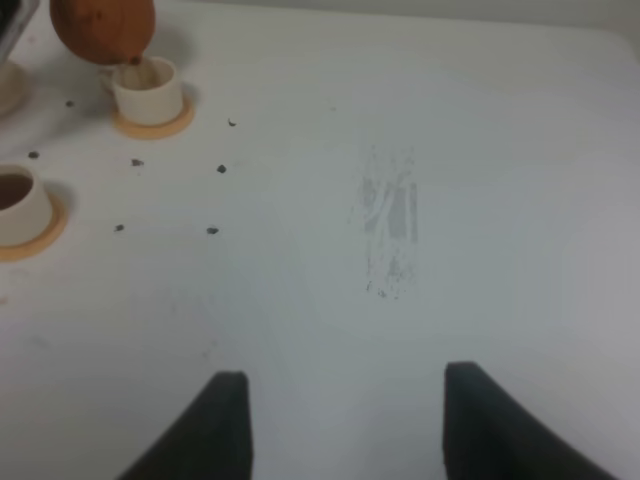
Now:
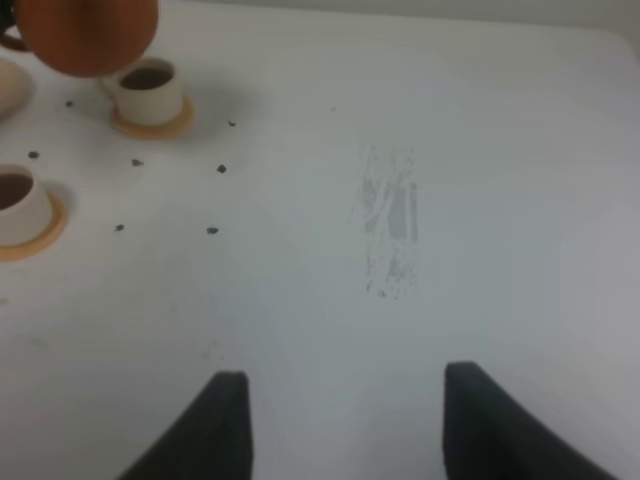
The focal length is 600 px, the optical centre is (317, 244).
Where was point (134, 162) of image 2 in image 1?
[134, 162]
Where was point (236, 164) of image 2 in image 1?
[236, 164]
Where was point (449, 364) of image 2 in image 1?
[449, 364]
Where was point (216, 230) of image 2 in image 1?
[216, 230]
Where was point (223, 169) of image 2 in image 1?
[223, 169]
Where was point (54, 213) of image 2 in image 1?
[54, 213]
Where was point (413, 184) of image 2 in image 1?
[413, 184]
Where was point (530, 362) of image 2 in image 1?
[530, 363]
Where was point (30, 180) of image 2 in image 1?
[30, 180]
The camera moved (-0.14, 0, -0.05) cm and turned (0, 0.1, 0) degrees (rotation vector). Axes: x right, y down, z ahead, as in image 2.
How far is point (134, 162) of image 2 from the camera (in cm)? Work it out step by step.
In image 1: (134, 162)
Lens distortion: small
Corrected for the turn = (134, 162) rotated by (0, -0.1, 0) degrees = (133, 162)
Disparity in x = 133 - 134 = -1 px, too small to triangulate
Estimated depth ≈ 50.0 cm
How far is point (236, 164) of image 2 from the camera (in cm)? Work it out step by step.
In image 1: (236, 164)
Lens distortion: small
Corrected for the turn = (236, 164) rotated by (0, -0.1, 0) degrees = (235, 164)
Disparity in x = 235 - 236 = -1 px, too small to triangulate
Estimated depth ≈ 50.1 cm
